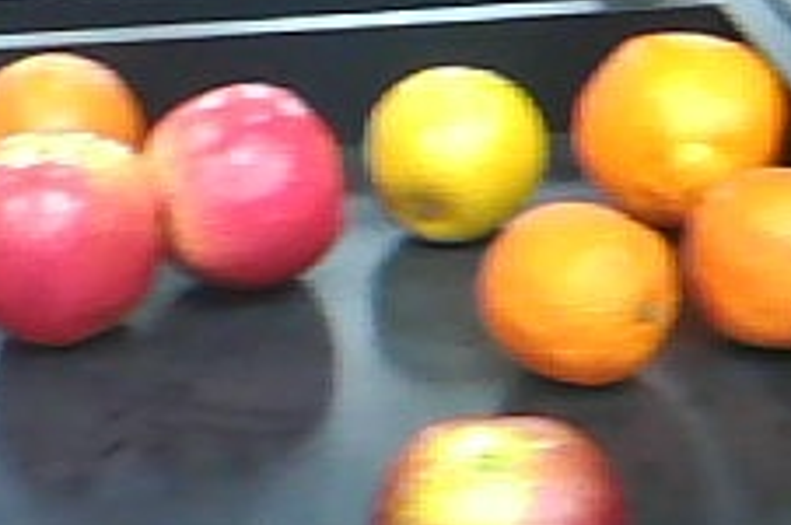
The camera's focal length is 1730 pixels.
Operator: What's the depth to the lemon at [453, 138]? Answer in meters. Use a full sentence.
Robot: From the lens, the lemon at [453, 138] is about 0.808 m away.
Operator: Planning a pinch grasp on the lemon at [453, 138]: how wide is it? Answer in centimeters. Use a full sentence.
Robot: The lemon at [453, 138] is roughly 8.7 cm across.
